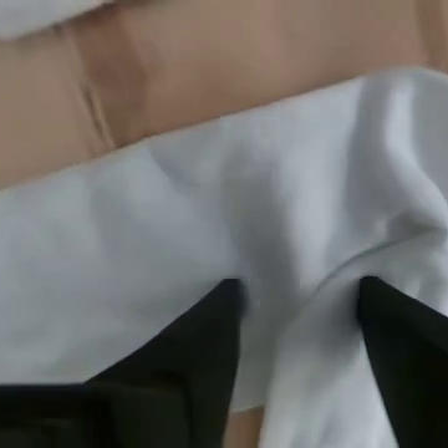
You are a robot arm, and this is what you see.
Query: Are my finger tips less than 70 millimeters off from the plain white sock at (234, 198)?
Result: Yes
